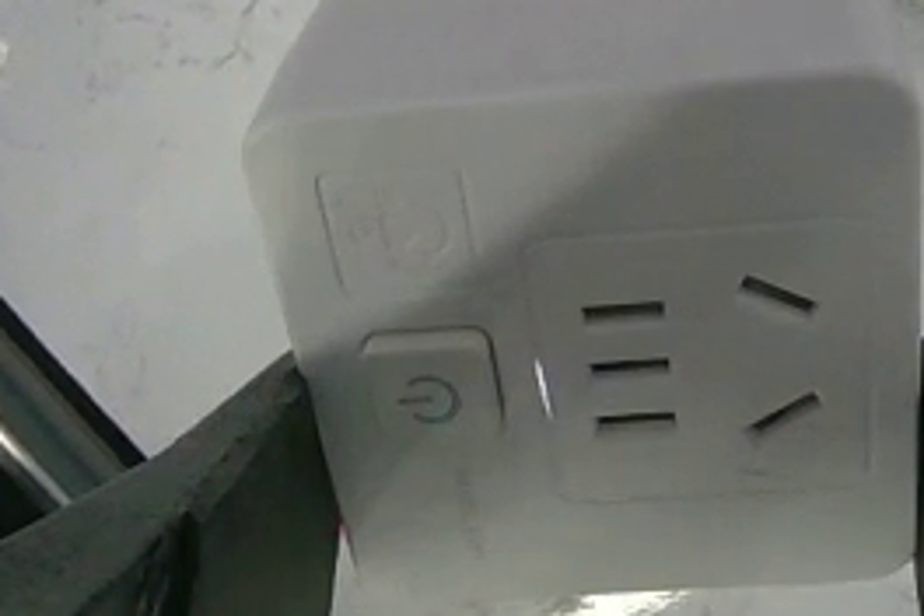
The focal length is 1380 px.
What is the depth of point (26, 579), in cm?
8.8
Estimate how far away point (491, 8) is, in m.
0.13
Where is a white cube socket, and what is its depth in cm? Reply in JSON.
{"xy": [589, 127], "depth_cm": 11.7}
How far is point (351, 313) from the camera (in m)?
0.12
